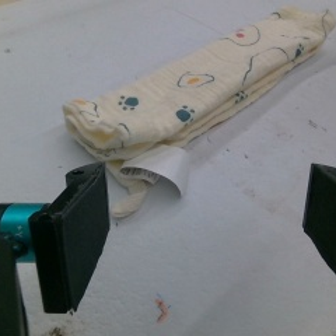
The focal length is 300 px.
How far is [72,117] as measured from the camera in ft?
0.672

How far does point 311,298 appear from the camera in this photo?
15.5 cm

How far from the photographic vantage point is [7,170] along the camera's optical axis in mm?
199

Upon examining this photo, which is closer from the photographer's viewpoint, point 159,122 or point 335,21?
point 159,122

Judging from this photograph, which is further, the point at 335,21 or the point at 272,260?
the point at 335,21

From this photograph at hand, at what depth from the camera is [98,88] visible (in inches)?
10.33

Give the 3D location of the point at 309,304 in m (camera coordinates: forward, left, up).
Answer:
(0.153, -0.073, -0.070)

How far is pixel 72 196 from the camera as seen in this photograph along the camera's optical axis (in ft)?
0.260

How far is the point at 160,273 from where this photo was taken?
0.523 ft

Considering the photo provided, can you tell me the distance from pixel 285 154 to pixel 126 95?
0.415 ft

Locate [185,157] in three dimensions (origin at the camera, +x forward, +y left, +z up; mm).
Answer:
(201, -12, 7)

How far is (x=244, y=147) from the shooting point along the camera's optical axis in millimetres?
228

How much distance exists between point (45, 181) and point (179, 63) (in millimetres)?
146

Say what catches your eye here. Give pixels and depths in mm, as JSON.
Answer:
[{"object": "white label", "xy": [156, 168], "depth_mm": 183}]

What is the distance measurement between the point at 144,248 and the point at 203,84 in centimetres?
13.1

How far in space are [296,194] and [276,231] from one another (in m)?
0.036

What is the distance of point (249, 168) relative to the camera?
0.702 feet

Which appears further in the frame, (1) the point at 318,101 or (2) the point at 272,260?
(1) the point at 318,101
